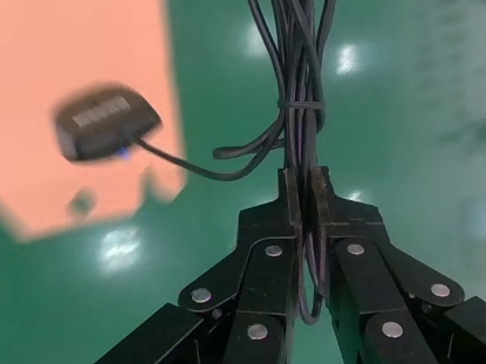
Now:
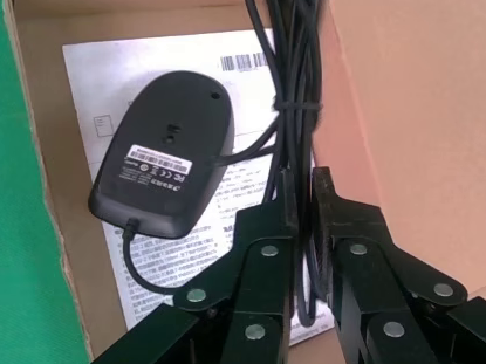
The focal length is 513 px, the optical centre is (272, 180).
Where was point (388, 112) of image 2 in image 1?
[9, 28]
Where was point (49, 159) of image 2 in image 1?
out of view
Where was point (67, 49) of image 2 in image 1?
out of view
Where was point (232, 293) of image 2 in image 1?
on the gripper
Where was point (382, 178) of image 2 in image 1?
out of view
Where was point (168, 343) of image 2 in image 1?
on the gripper
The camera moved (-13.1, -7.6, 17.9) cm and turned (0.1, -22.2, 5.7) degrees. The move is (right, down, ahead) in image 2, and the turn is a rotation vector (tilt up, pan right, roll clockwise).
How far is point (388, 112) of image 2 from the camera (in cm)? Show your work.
In image 1: (9, 28)
Lens distortion: small
Without the rotation = (9, 28) rotated by (-0.1, 22.2, -5.7) degrees = (216, 60)
Shift in x = 216 - 388 = -172 px
Pixels from centre = 216 - 272 = -56 px
Depth = (focal length * move right - pixels from centre * move ahead) / shift = (513 * (-13.1) - (-56) * 17.9) / (-172) = (-6720.3 - (-1002.4)) / (-172) = -5717.9 / (-172) = 33.2 cm
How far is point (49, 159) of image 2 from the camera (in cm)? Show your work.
In image 1: out of view, so can't triangulate
Depth: about 27.4 cm
